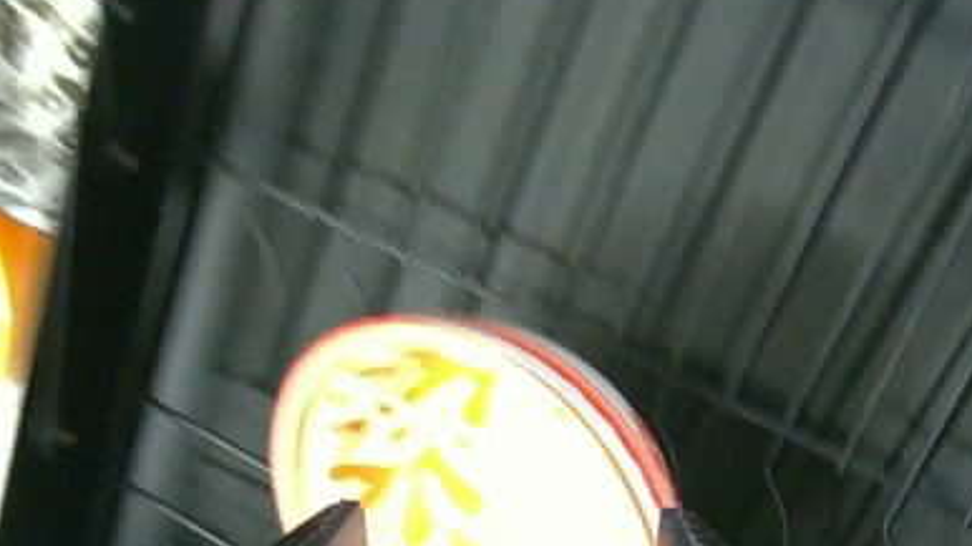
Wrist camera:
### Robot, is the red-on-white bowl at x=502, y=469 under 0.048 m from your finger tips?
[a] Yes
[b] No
b

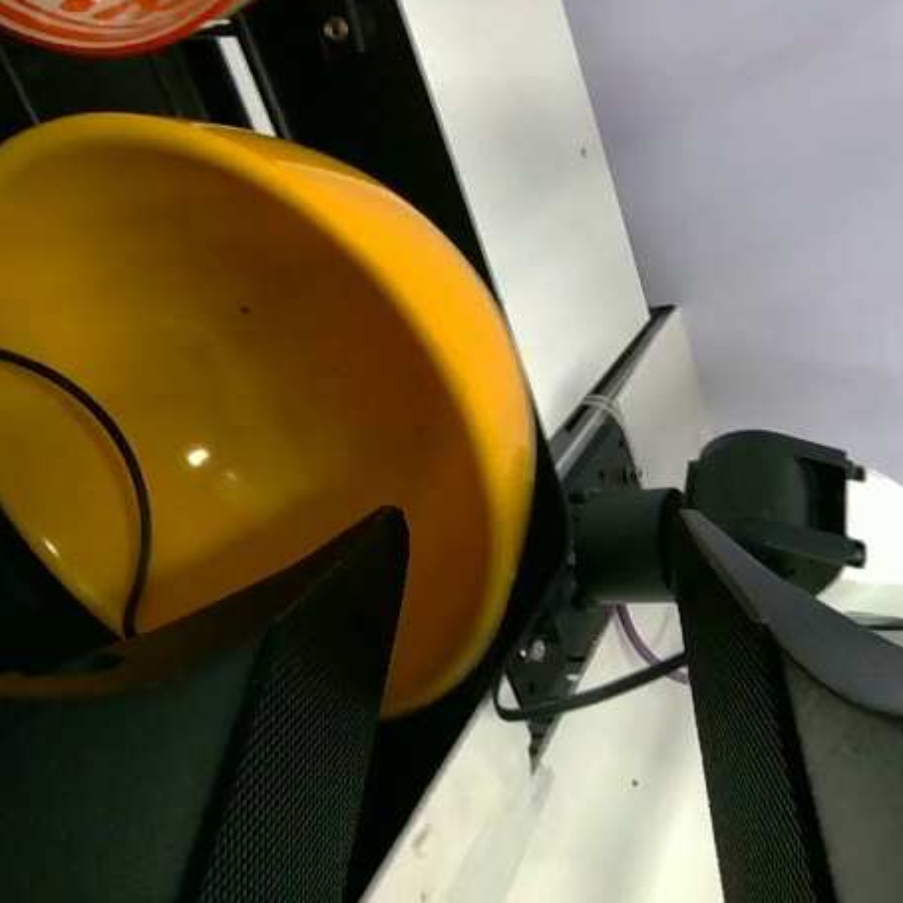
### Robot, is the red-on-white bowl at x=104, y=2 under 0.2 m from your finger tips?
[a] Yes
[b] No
a

